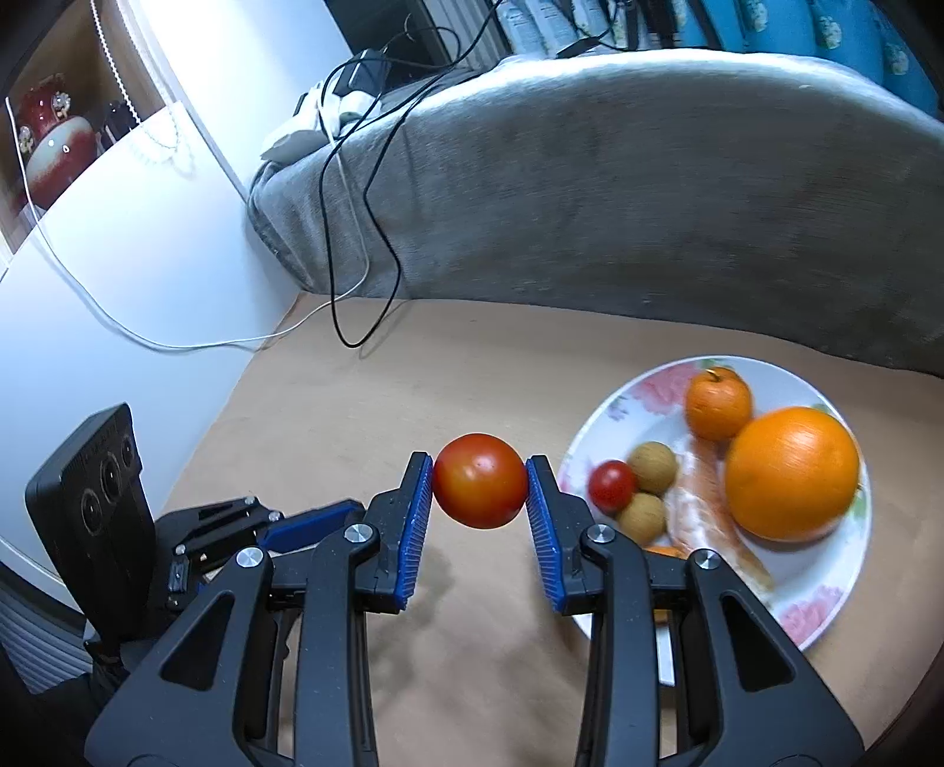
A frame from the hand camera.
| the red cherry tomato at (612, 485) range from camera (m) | 0.159 |
